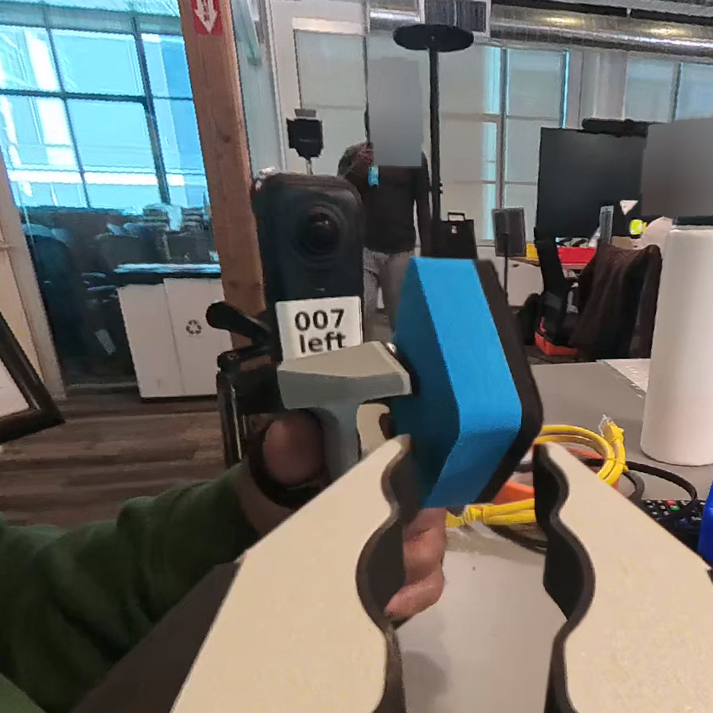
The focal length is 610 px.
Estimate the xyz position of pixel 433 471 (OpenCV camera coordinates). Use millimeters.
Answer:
(19, 29, 149)

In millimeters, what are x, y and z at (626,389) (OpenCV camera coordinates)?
(337, 42, 727)

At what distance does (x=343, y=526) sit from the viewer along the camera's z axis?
0.10 m

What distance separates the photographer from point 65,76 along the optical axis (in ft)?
17.13

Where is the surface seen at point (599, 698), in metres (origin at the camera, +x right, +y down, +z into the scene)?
(0.028, 0.040, 0.062)

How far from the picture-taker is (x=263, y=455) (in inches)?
10.29

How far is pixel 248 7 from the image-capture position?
16.340ft

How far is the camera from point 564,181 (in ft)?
17.14

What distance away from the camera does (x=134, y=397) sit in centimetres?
431.8

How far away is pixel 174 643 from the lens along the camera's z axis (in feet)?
0.26

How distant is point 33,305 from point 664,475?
4306 millimetres

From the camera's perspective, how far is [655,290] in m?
2.36

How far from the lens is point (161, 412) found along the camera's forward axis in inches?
154.88
